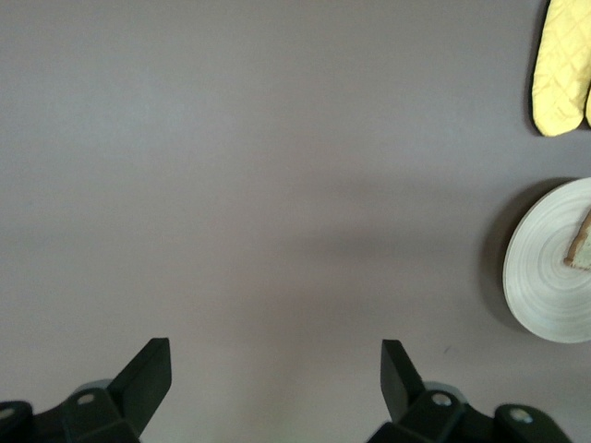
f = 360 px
[request] Seen from the camera, which is farther off, point column 76, row 27 or the plate at column 544, row 277? Answer in a sentence.
[reply] That's the plate at column 544, row 277.
[request] What's the distance from my viewpoint to point column 247, row 59? Answer in a sentence.
[reply] That's 53.4 cm.
[request] I'd like to know which is nearer the camera: point column 450, row 300 or point column 47, row 20. Tell me briefly.
[reply] Looks like point column 47, row 20.
[request] What's the distance between the plate at column 544, row 277 and point column 308, row 56? Answer in a sentence.
[reply] They're about 57.2 cm apart.
[request] What's the distance from my viewpoint to point column 308, row 56? Tell me briefly.
[reply] Close to 54.2 cm.
[request] Let me know the depth of point column 401, row 166. Answer in a sentence.
[reply] I'd say 59.2 cm.
[request] Find the depth of point column 78, row 123. Tell me briefly.
[reply] About 52.9 cm from the camera.
[request] How long would a straight line from point column 76, row 27 to point column 47, row 20 be? Answer in a sentence.
[reply] It comes to 3.7 cm.
